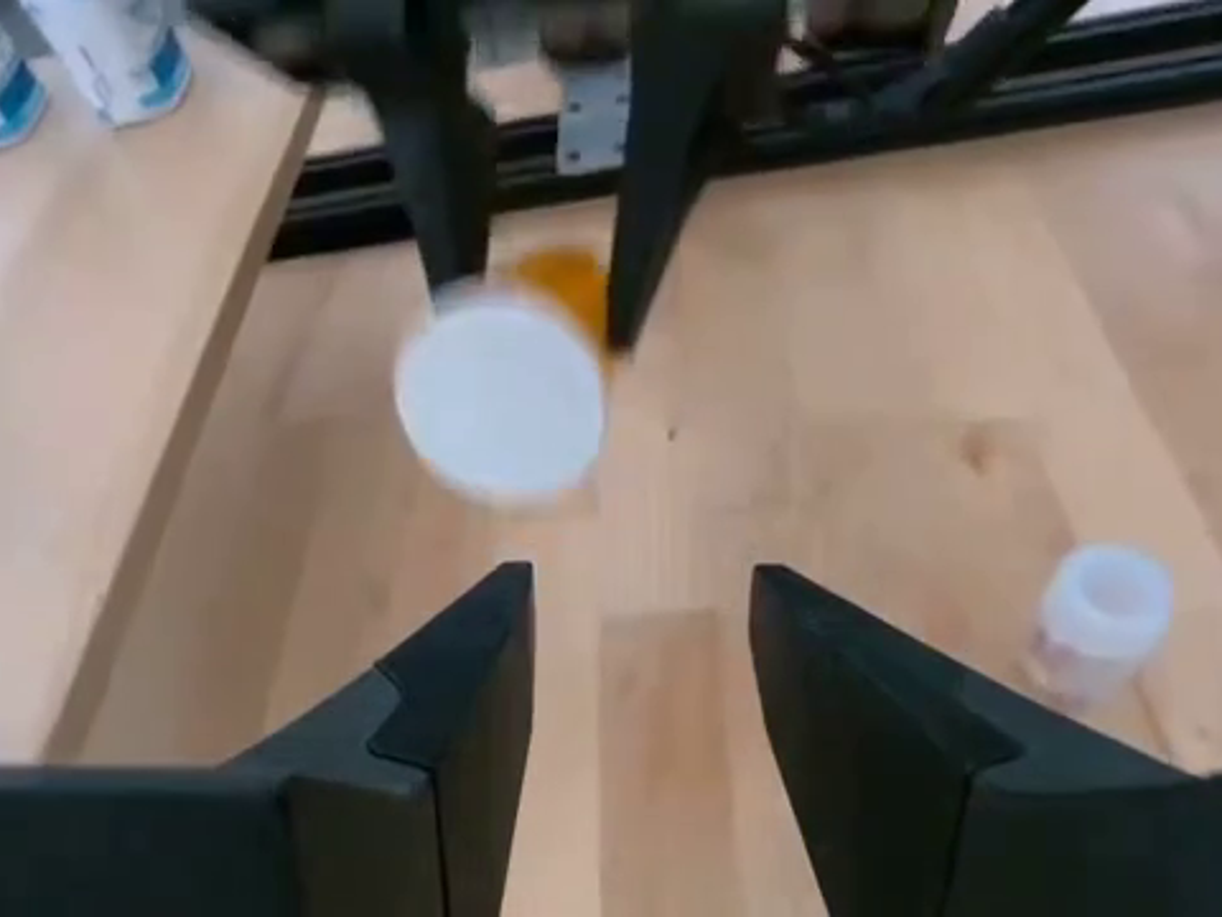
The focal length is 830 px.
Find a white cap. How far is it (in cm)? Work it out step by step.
Position in the image: (497, 380)
Edge pixels: (430, 327), (585, 474)
Apparent size = sqrt((585 - 430)^2 + (474 - 327)^2) = 214 px
Actual size: about 4.5 cm
Depth = focal length * actual size / apparent size = 830 * 4.5 / 214 = 17.5 cm
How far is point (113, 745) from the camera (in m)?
0.351
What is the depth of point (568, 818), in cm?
29.4
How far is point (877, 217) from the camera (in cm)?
44.6
